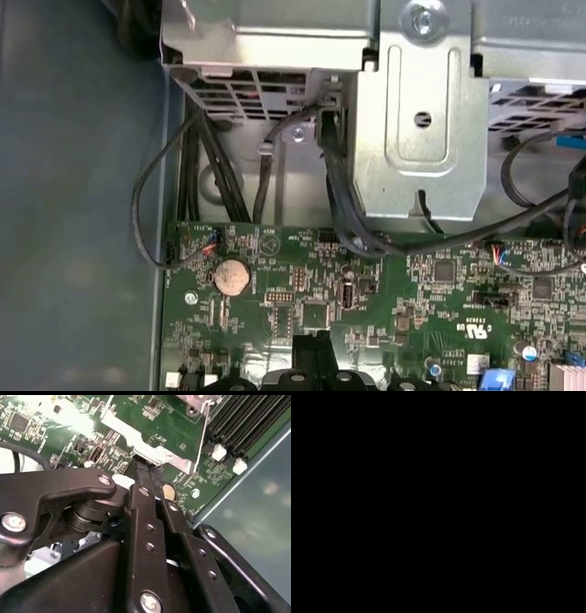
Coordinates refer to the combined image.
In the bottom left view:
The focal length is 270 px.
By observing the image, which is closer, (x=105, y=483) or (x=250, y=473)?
(x=105, y=483)

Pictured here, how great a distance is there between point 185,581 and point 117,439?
13.4 cm

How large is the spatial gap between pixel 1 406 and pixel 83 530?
12.8 centimetres

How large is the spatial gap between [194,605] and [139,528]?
0.094ft

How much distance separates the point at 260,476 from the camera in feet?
0.659

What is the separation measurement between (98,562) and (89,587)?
0.011 meters

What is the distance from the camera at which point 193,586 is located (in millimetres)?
84

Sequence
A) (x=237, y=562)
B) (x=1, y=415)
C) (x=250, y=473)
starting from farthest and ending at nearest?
(x=250, y=473)
(x=1, y=415)
(x=237, y=562)

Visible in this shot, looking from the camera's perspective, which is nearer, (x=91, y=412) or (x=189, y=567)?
(x=189, y=567)

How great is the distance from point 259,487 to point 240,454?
2.7 centimetres

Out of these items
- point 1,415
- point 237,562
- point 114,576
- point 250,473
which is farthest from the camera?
point 250,473

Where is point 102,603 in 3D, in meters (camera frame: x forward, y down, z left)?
(0.066, 0.024, 0.010)

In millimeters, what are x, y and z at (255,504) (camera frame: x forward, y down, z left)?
(193, 0, -76)

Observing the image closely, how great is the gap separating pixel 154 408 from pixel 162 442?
0.086 ft

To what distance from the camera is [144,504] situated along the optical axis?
11.2cm

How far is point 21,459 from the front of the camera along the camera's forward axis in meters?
0.212

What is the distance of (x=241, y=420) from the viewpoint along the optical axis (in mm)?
193

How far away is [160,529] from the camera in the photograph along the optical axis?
98 millimetres

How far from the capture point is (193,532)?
12.4cm

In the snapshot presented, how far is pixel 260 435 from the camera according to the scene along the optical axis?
0.201 m

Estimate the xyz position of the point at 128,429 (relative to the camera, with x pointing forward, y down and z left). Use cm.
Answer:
(18.8, -5.3, 1.2)

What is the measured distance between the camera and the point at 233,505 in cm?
21.2

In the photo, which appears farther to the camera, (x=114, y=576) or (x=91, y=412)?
(x=91, y=412)
